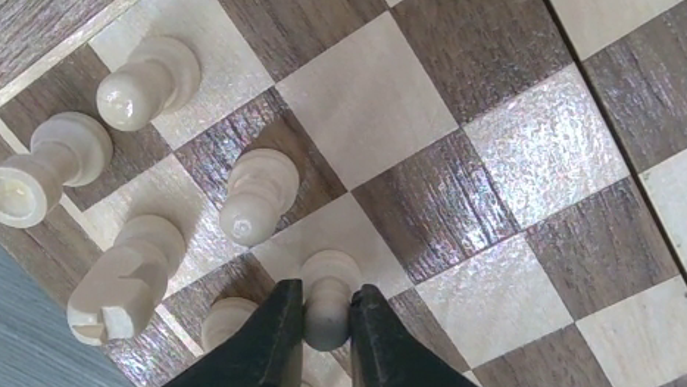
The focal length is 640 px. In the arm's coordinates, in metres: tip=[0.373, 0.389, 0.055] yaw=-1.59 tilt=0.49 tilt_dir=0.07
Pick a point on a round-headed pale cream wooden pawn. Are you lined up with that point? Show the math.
Round-headed pale cream wooden pawn: pixel (150, 84)
Where the gripper would land: (323, 291)
Gap right in the picture ≈ -0.032 m
Gap up in the picture ≈ 0.050 m
Picture right, in the arm's axes = (cos(yaw), sin(yaw)) = (cos(-1.59), sin(-1.59)) = (-0.019, -1.000)
Picture up, in the arm's axes = (-sin(yaw), cos(yaw)) = (1.000, -0.019)
Move = gap right * picture right + gap up * picture up = -0.032 * (-0.019, -1.000) + 0.050 * (1.000, -0.019) = (0.051, 0.031) m
Goal = tip + move = (0.373, 0.389) + (0.051, 0.031) = (0.424, 0.420) m
Length of the move = sqrt(0.051^2 + 0.031^2) = 0.060 m
Lined up (within 0.02 m)? 0.060 >= 0.02, so no
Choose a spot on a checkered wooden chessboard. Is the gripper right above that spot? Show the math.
Checkered wooden chessboard: pixel (645, 202)
Where the gripper would land: (323, 291)
Gap right in the picture ≈ 0.075 m
Gap up in the picture ≈ 0.020 m
Picture right, in the arm's axes = (cos(yaw), sin(yaw)) = (cos(-1.59), sin(-1.59)) = (-0.019, -1.000)
Picture up, in the arm's axes = (-sin(yaw), cos(yaw)) = (1.000, -0.019)
Move = gap right * picture right + gap up * picture up = 0.075 * (-0.019, -1.000) + 0.020 * (1.000, -0.019) = (0.019, -0.075) m
Goal = tip + move = (0.373, 0.389) + (0.019, -0.075) = (0.392, 0.314) m
Length of the move = sqrt(0.019^2 + (-0.075)^2) = 0.077 m
Lined up (within 0.02 m)? 0.077 >= 0.02, so no
